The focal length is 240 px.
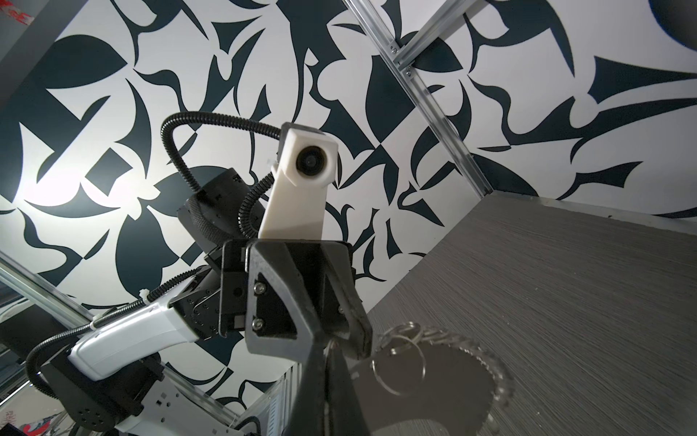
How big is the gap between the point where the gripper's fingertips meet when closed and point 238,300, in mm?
99

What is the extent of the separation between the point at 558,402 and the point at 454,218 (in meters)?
0.498

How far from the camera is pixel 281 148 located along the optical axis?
0.532 feet

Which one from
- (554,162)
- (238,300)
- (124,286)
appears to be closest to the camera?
(238,300)

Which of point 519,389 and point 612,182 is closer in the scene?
point 519,389

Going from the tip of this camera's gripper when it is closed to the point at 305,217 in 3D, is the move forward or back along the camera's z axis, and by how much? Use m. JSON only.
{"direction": "forward", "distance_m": 0.088}

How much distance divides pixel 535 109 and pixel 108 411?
0.778 meters

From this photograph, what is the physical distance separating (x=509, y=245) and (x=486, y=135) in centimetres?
24.3

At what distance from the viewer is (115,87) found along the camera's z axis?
554 mm

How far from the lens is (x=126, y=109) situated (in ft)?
1.856

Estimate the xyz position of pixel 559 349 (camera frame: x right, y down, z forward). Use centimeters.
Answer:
(30.9, 16.3, 33.0)

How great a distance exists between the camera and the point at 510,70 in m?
0.405

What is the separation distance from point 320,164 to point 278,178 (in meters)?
0.030

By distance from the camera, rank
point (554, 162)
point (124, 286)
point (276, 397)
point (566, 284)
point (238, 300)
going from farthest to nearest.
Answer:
point (276, 397)
point (124, 286)
point (554, 162)
point (566, 284)
point (238, 300)

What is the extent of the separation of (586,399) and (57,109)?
3.437ft

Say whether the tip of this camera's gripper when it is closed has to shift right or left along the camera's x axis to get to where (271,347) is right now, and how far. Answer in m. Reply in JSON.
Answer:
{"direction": "left", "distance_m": 0.034}

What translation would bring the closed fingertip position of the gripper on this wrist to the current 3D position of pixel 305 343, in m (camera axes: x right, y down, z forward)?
(-0.011, 0.001, 0.015)

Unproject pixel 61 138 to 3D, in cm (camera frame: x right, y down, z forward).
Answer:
(-62.6, -18.0, 56.1)

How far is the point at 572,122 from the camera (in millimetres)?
385

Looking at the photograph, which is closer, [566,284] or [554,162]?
[566,284]

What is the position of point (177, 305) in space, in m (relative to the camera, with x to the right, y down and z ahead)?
(-0.169, 0.086, 0.265)

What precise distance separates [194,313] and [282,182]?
0.613 feet

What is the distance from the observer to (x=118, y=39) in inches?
21.07

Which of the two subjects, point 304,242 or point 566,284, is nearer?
point 304,242

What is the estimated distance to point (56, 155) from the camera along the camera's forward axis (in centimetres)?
56.7

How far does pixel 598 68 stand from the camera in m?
0.312

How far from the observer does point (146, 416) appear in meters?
0.350
